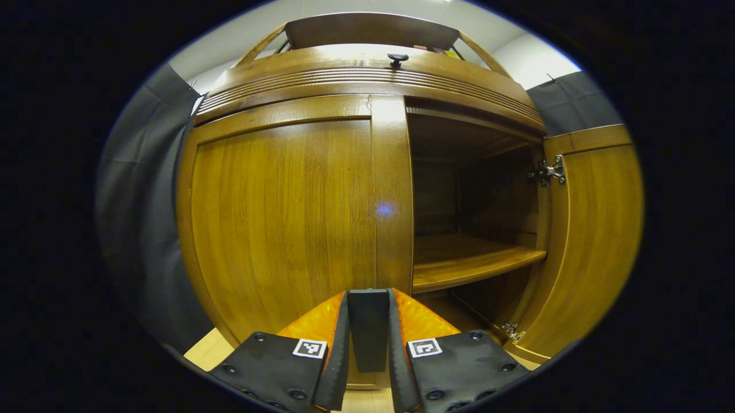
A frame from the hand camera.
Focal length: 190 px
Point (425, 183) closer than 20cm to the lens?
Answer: No
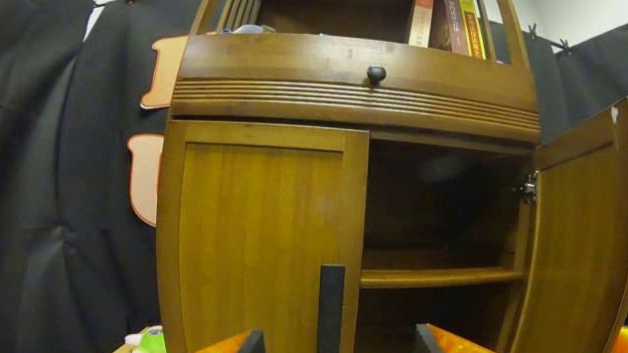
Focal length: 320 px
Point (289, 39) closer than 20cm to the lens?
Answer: No
